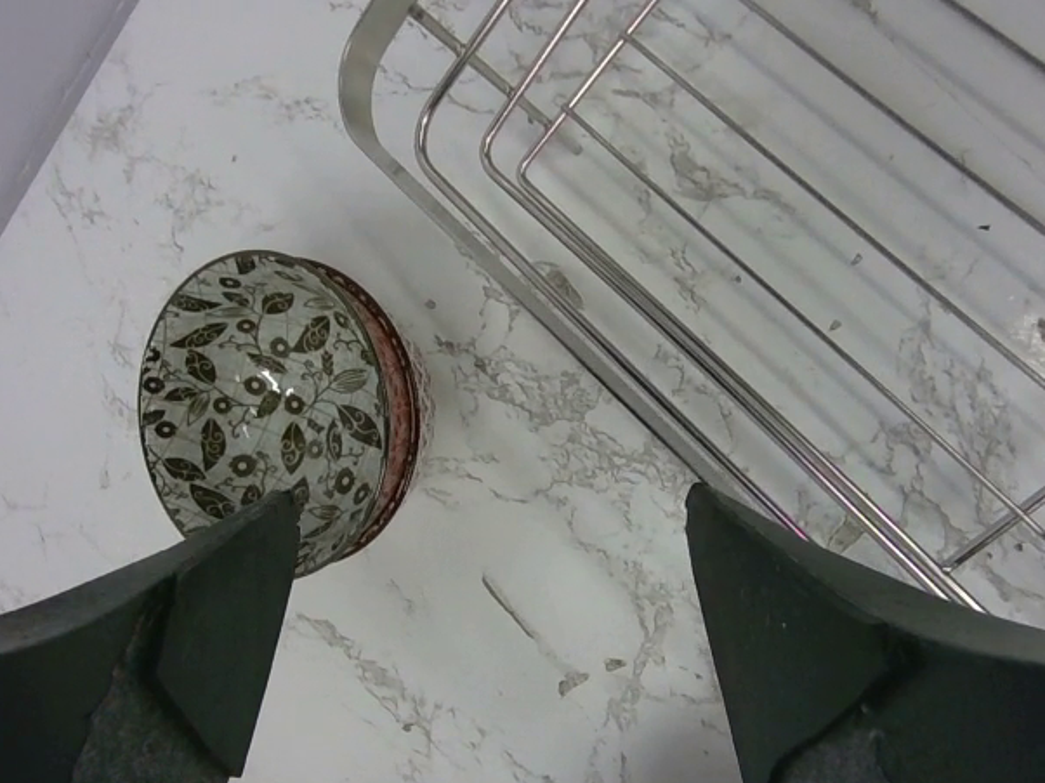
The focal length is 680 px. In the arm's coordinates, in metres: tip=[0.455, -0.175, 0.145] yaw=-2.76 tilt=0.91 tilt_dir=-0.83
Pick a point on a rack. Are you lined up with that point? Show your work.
Rack: at (552, 131)
Spot straight below the gripper: (632, 451)
Offset right in the image ≈ -0.030 m
Offset up in the image ≈ 0.126 m
Image right, in the arm's axes = (cos(yaw), sin(yaw)) = (cos(-2.76), sin(-2.76)) = (-0.928, -0.372)
Image up, in the arm's axes = (-sin(yaw), cos(yaw)) = (0.372, -0.928)
Move = offset right × image right + offset up × image up = -0.030 × (-0.928, -0.372) + 0.126 × (0.372, -0.928) = (0.075, -0.106) m
New position = tip + move = (0.455, -0.175) + (0.075, -0.106) = (0.530, -0.281) m
Distance to move = √(0.075² + (-0.106)²) = 0.130 m
Lined up (within 0.02 m)? 0.130 ≥ 0.02, so no
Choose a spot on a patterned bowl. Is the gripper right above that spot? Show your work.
Patterned bowl: at (278, 382)
Spot straight below the gripper: (632, 451)
Offset right in the image ≈ -0.143 m
Offset up in the image ≈ 0.028 m
Image right, in the arm's axes = (cos(yaw), sin(yaw)) = (cos(-2.76), sin(-2.76)) = (-0.928, -0.372)
Image up, in the arm's axes = (-sin(yaw), cos(yaw)) = (0.372, -0.928)
Move = offset right × image right + offset up × image up = -0.143 × (-0.928, -0.372) + 0.028 × (0.372, -0.928) = (0.143, 0.027) m
New position = tip + move = (0.455, -0.175) + (0.143, 0.027) = (0.598, -0.148) m
Distance to move = √(0.143² + 0.027²) = 0.146 m
Lined up (within 0.02 m)? 0.146 ≥ 0.02, so no
